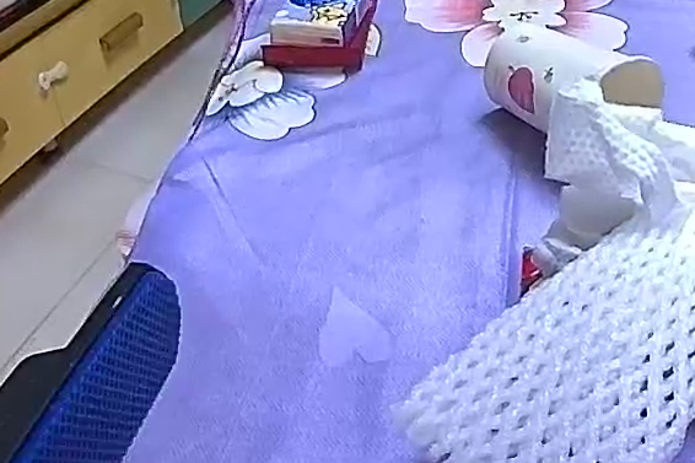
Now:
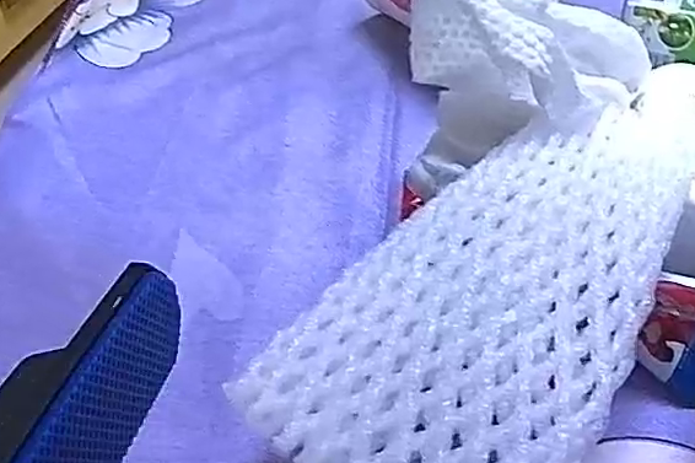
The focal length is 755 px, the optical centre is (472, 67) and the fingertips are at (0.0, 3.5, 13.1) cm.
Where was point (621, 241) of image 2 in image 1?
out of view
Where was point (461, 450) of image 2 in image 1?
[574, 457]
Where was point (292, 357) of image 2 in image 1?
[448, 387]
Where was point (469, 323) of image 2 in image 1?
[585, 368]
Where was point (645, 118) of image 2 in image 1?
out of view
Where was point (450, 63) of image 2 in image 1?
[576, 167]
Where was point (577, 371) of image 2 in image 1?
[663, 405]
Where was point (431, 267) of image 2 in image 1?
[558, 324]
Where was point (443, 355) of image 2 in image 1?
[565, 389]
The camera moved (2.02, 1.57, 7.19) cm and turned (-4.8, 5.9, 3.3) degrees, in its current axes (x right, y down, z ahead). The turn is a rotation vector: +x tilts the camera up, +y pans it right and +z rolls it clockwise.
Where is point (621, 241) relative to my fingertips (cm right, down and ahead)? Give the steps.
Same point in image 1: out of view, so can't triangulate
Depth ≈ 21.1 cm
Right of the camera ≈ 4.3 cm
Down from the camera ≈ 5.0 cm
Offset = (right, down, depth) - fingertips = (4.3, 5.0, 21.1) - (0.0, 3.5, 13.1) = (4.3, 1.5, 8.0) cm
Would the fingertips close on that exact spot? no
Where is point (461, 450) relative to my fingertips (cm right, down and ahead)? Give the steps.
Same point in image 1: (574, 457)
Lens distortion: too large to triangulate
Depth ≈ 17.3 cm
Right of the camera ≈ -0.3 cm
Down from the camera ≈ 9.7 cm
Offset = (right, down, depth) - fingertips = (-0.3, 9.7, 17.3) - (0.0, 3.5, 13.1) = (-0.3, 6.2, 4.2) cm
Would the fingertips close on that exact spot? no
